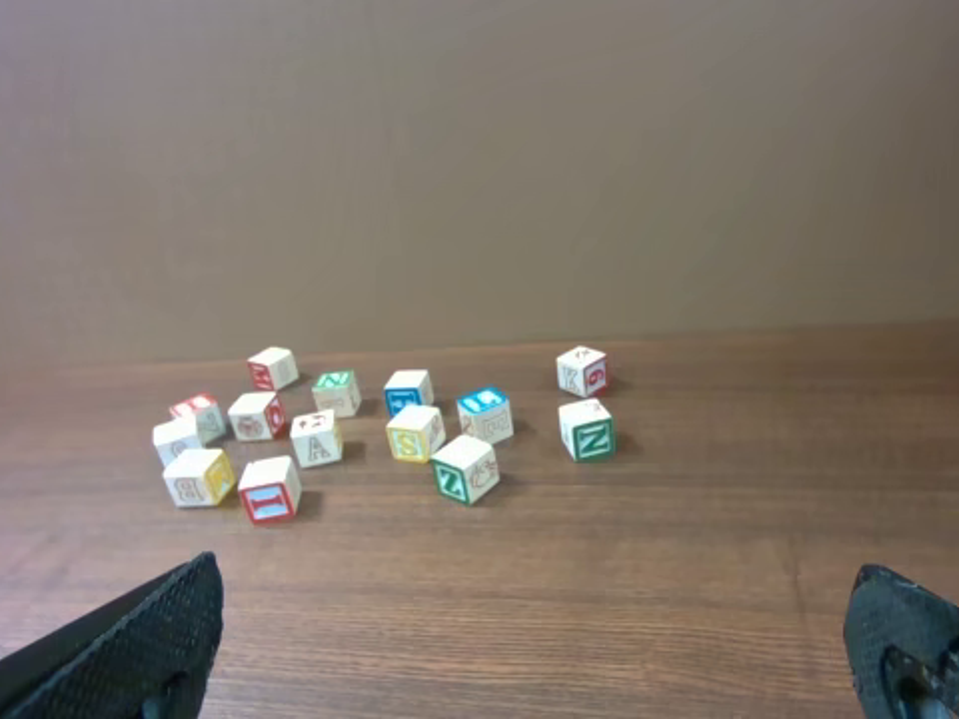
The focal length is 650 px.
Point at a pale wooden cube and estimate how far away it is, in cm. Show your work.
Location: (196, 476)
Endpoints: (199, 450), (199, 506)
Apparent span = 506 - 450 = 56 px
Actual span ≈ 3.9 cm
Depth = focal length * actual span / apparent span = 650 * 3.9 / 56 = 45.3 cm
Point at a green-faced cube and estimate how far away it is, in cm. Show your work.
Location: (588, 436)
Endpoints: (582, 402), (592, 459)
Apparent span = sqrt((592 - 582)^2 + (459 - 402)^2) = 58 px
Actual span ≈ 4.0 cm
Depth = focal length * actual span / apparent span = 650 * 4.0 / 58 = 44.8 cm
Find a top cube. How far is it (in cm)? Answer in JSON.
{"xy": [584, 362], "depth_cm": 52.3}
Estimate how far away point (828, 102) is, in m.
0.53
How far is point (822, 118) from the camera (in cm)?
53.3
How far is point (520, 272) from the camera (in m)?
0.62
